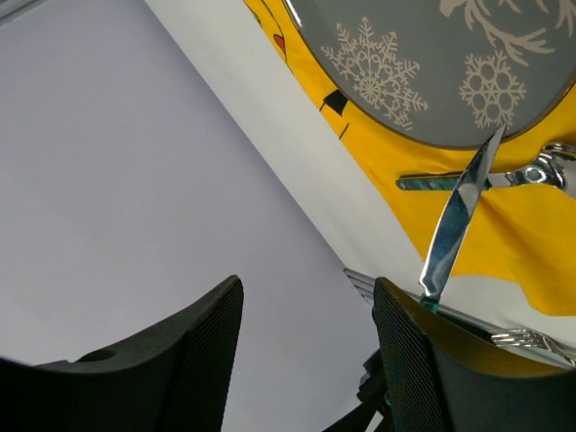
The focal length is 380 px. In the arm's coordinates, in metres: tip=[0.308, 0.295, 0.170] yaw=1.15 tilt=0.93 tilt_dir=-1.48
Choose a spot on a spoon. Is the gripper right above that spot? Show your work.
Spoon: pixel (567, 167)
Where the gripper would land: (532, 90)
Offset right in the image: about 0.039 m
Offset up in the image: about -0.031 m
Image right, in the arm's axes = (cos(yaw), sin(yaw)) = (cos(1.15), sin(1.15)) = (0.408, 0.913)
Image up, in the arm's axes = (-sin(yaw), cos(yaw)) = (-0.913, 0.408)
Move = offset right * image right + offset up * image up = 0.039 * (0.408, 0.913) + (-0.031) * (-0.913, 0.408) = (0.044, 0.023) m
New position = tip + move = (0.308, 0.295) + (0.044, 0.023) = (0.352, 0.318) m
Length of the move = sqrt(0.044^2 + 0.023^2) = 0.050 m
Lined up (within 0.02 m)? 0.050 >= 0.02, so no
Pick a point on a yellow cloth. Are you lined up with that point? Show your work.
Yellow cloth: pixel (532, 237)
Where the gripper would land: (532, 90)
Offset right in the image: about 0.064 m
Offset up in the image: about -0.106 m
Image right, in the arm's axes = (cos(yaw), sin(yaw)) = (cos(1.15), sin(1.15)) = (0.408, 0.913)
Image up, in the arm's axes = (-sin(yaw), cos(yaw)) = (-0.913, 0.408)
Move = offset right * image right + offset up * image up = 0.064 * (0.408, 0.913) + (-0.106) * (-0.913, 0.408) = (0.123, 0.015) m
New position = tip + move = (0.308, 0.295) + (0.123, 0.015) = (0.431, 0.310) m
Length of the move = sqrt(0.123^2 + 0.015^2) = 0.124 m
Lined up (within 0.02 m)? 0.124 >= 0.02, so no
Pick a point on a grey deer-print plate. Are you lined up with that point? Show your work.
Grey deer-print plate: pixel (443, 69)
Where the gripper would land: (532, 90)
Offset right in the image: about -0.046 m
Offset up in the image: about -0.034 m, after correcting for the viewing angle (in raw pixels, the point is above the landing spot)
Image right, in the arm's axes = (cos(yaw), sin(yaw)) = (cos(1.15), sin(1.15)) = (0.408, 0.913)
Image up, in the arm's axes = (-sin(yaw), cos(yaw)) = (-0.913, 0.408)
Move = offset right * image right + offset up * image up = -0.046 * (0.408, 0.913) + (-0.034) * (-0.913, 0.408) = (0.012, -0.056) m
New position = tip + move = (0.308, 0.295) + (0.012, -0.056) = (0.320, 0.239) m
Length of the move = sqrt(0.012^2 + (-0.056)^2) = 0.057 m
Lined up (within 0.02 m)? 0.057 >= 0.02, so no
